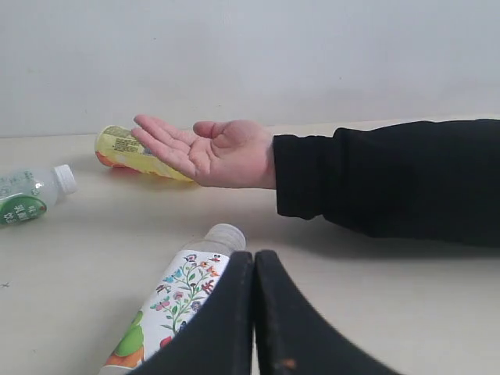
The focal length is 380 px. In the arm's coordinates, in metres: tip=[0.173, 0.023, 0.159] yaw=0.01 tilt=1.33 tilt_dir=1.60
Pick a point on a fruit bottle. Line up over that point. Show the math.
Fruit bottle: at (176, 305)
Where the gripper would land: below the image
Gap right in the image ≈ -0.061 m
Gap up in the image ≈ 0.095 m
Image right, in the arm's axes = (cos(yaw), sin(yaw)) = (cos(0.01), sin(0.01)) = (1.000, 0.010)
Image up, in the arm's axes = (-sin(yaw), cos(yaw)) = (-0.010, 1.000)
Move = gap right × image right + gap up × image up = -0.061 × (1.000, 0.010) + 0.095 × (-0.010, 1.000) = (-0.062, 0.094) m
Target = tip + move = (0.173, 0.023) + (-0.062, 0.094) = (0.111, 0.117) m
Distance to move = √((-0.062)² + 0.094²) = 0.113 m
Lined up to begin with (within 0.02 m)? 0.113 ≥ 0.02, so no
